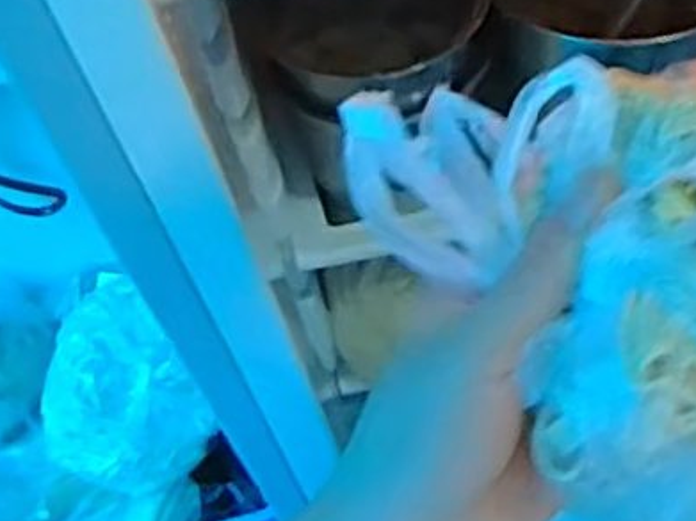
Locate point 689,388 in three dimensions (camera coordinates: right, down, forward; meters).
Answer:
(0.077, 0.029, 0.232)

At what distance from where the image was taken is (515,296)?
262 millimetres

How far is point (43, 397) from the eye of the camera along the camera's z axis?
1.125 metres

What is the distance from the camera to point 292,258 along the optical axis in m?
0.603

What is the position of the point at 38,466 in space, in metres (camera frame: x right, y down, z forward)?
(-0.307, 0.211, 1.122)

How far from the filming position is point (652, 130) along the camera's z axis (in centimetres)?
25.2

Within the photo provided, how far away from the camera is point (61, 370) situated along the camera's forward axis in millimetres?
1129

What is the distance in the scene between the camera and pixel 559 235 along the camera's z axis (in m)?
0.258

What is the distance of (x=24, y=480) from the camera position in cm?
112.5

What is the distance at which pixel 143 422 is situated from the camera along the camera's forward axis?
1.107 metres

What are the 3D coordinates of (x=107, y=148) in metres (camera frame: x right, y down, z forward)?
(-0.076, -0.035, 0.373)

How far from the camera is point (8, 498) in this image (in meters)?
1.117
